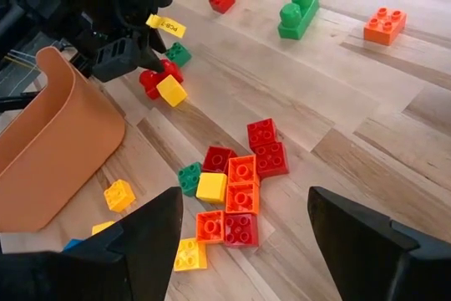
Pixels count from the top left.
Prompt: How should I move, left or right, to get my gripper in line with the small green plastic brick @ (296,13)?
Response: I'd say right.

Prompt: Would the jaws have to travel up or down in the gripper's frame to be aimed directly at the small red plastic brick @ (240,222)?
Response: It's down.

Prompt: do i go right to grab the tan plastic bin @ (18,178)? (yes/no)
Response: No.

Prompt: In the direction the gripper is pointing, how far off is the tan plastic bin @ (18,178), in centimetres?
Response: It's 21.4 cm.

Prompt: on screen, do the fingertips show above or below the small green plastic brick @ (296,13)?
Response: The fingertips appear below the small green plastic brick @ (296,13) in the image.

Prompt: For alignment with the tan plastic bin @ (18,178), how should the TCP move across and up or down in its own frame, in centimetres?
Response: It's 27.5 cm left and 9.9 cm down in the gripper's frame.

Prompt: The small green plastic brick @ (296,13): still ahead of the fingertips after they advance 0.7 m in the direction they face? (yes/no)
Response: No.

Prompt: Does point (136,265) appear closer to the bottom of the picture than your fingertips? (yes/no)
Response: Yes.

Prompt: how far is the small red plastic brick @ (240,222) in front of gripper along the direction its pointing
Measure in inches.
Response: Approx. 5.6 in.

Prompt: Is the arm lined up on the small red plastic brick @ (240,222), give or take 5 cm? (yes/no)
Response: No.

